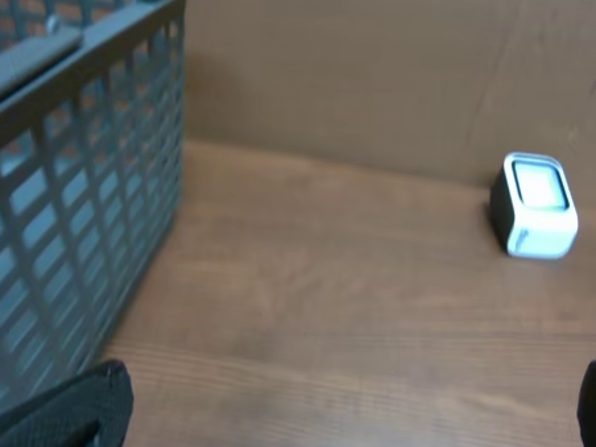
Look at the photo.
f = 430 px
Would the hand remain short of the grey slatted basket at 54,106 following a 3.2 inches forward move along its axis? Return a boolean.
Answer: true
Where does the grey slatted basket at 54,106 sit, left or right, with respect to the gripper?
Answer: It's left for the grey slatted basket at 54,106.
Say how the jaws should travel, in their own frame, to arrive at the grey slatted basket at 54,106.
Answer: The gripper should go 5.7 inches to the left, 1.4 inches up and 5.7 inches forward.
